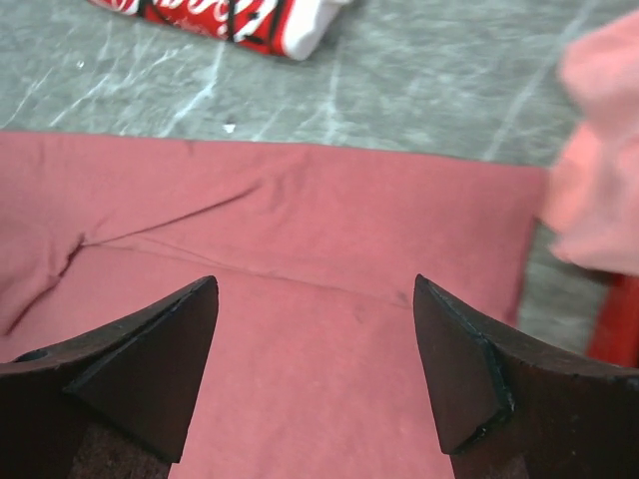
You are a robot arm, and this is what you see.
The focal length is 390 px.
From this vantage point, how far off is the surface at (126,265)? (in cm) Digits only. 36.0
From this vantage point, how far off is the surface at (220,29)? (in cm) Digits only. 31.6
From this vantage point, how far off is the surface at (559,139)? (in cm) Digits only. 27.8
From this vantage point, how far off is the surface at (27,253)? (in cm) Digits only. 38.8
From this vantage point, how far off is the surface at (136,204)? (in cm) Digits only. 35.8
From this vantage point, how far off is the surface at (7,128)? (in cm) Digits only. 39.9
